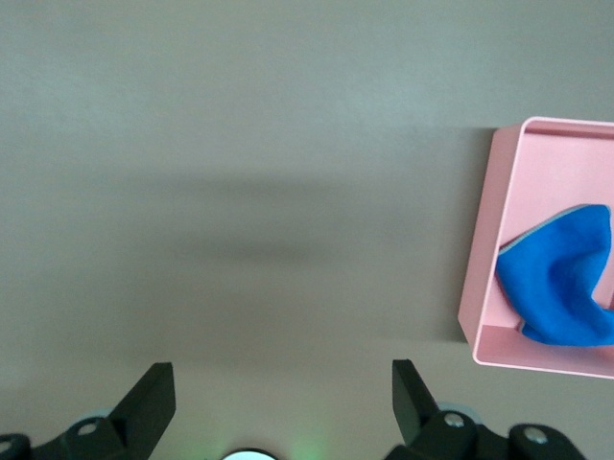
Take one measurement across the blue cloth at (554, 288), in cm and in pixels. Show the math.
Actual size ≈ 18.0 cm
Edges: (552, 218), (556, 344)
Size in the image = √((556 - 552)² + (344 - 218)²) = 126 px
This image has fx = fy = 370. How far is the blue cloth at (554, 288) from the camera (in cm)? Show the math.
Distance from the camera = focal length × actual size / size in the image = 370 × 18.0 / 126 = 52.9 cm
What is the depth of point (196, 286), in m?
0.613
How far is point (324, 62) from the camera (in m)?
0.511
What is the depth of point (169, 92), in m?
0.537
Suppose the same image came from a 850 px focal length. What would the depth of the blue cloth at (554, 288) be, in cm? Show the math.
Distance from the camera = focal length × actual size / size in the image = 850 × 18.0 / 126 = 121.4 cm
